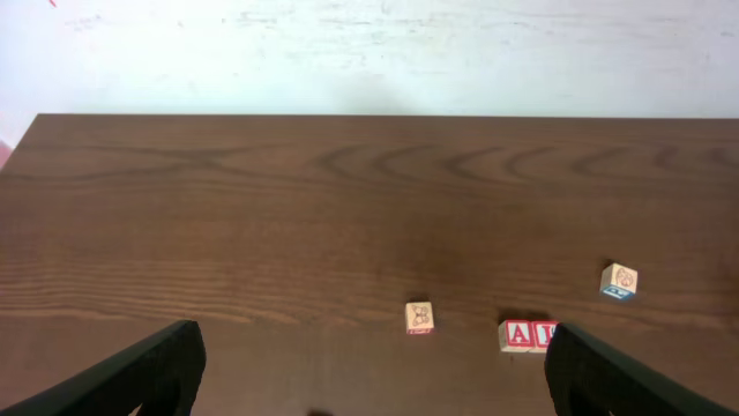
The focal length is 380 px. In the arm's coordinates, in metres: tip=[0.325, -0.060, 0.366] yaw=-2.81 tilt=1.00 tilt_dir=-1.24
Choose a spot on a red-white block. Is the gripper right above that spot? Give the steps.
Red-white block: pixel (514, 329)
Where the gripper would land: (370, 414)
Gap right in the image ~ 0.166 m
Gap up in the image ~ 0.085 m
Image right, in the arm's axes = (cos(yaw), sin(yaw)) = (cos(-2.81), sin(-2.81)) = (-0.946, -0.326)
Image up, in the arm's axes = (-sin(yaw), cos(yaw)) = (0.326, -0.946)
Move = gap right * image right + gap up * image up = 0.166 * (-0.946, -0.326) + 0.085 * (0.326, -0.946) = (-0.129, -0.135) m
Target = tip + move = (0.325, -0.060) + (-0.129, -0.135) = (0.196, -0.195) m
Distance to move = sqrt((-0.129)**2 + (-0.135)**2) = 0.187 m
Lined up (within 0.02 m)? 0.187 >= 0.02, so no
